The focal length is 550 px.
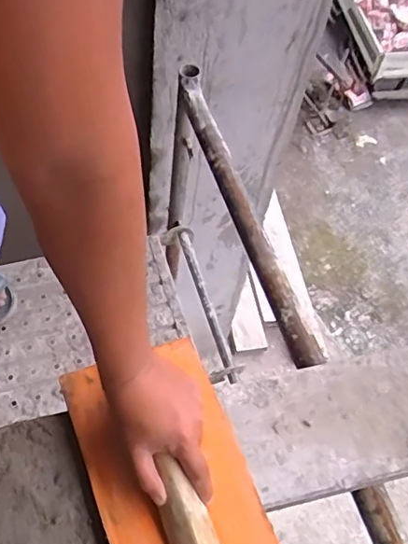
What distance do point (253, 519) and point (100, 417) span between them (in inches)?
7.67

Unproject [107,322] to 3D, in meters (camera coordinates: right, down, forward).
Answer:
(-0.081, 0.043, 0.451)

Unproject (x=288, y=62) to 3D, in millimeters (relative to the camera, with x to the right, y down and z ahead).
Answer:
(191, -488, 1305)

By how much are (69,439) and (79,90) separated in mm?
419

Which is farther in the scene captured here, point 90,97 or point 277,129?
point 277,129

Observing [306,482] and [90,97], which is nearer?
[90,97]

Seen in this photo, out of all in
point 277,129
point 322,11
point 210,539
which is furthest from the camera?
point 277,129

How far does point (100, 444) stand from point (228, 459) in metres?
0.140

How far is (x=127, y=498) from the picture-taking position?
55.6 cm

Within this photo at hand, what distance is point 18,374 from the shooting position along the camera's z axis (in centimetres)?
113.5

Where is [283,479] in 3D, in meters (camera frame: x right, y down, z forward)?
(0.091, 0.242, 0.639)

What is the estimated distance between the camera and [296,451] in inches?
25.70

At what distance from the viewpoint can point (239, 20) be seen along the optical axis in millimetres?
1159

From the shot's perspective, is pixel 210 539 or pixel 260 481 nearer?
pixel 210 539

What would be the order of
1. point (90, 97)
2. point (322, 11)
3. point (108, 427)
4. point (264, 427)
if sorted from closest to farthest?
point (90, 97) → point (108, 427) → point (264, 427) → point (322, 11)

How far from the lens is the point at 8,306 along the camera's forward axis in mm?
1196

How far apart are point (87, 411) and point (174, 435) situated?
0.135 meters

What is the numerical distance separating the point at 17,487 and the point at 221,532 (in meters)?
0.223

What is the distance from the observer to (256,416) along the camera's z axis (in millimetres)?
672

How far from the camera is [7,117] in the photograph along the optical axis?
0.324m

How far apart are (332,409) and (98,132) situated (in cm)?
48.5

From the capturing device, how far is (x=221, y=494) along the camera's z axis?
1.865 feet

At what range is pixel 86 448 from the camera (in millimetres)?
580
